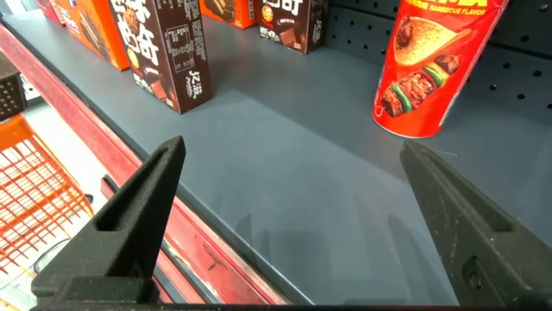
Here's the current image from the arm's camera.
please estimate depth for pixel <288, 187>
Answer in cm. 24.9 cm.
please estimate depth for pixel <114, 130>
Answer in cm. 30.9 cm.
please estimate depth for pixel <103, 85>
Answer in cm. 35.4 cm.
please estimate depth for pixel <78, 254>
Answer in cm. 6.8 cm.
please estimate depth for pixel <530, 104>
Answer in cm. 29.9 cm.
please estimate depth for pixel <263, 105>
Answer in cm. 33.3 cm.
